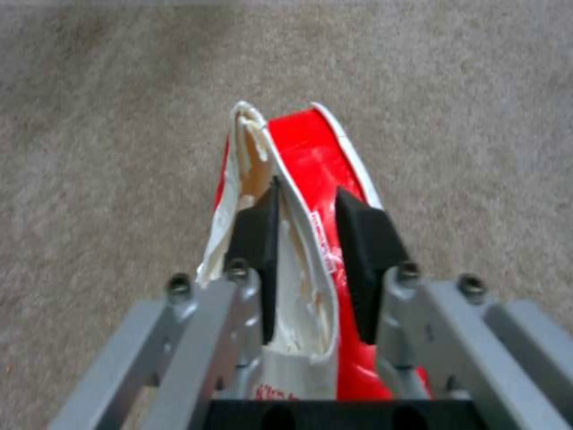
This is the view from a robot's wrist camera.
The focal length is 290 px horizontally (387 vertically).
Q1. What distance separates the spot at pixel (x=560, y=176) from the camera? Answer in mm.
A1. 186

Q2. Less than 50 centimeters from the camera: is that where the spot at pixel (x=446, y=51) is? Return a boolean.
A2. true

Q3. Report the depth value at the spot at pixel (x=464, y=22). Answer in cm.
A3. 25.3

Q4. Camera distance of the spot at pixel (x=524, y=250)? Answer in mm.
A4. 167

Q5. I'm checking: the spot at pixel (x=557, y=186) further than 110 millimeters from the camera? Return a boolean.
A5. true

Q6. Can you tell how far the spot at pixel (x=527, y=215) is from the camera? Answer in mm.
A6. 176

